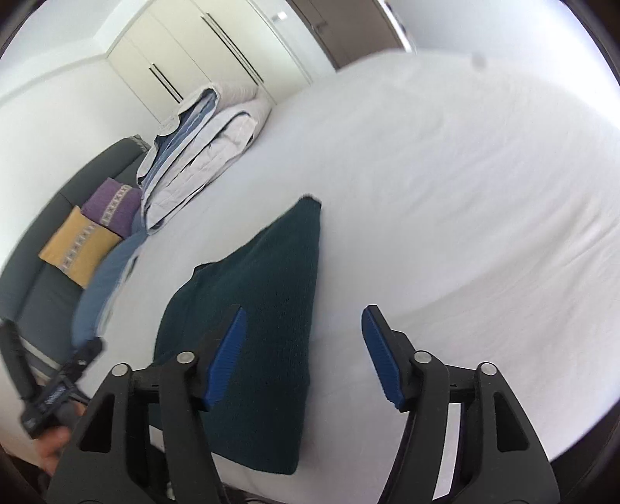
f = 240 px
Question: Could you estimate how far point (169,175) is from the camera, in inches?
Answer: 37.5 in

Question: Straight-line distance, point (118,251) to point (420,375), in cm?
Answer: 135.8 cm

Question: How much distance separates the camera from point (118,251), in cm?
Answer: 95.5 cm

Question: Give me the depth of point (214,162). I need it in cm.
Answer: 92.3 cm

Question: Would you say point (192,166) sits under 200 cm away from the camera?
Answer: Yes

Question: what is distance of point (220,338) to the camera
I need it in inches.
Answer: 3.3 in

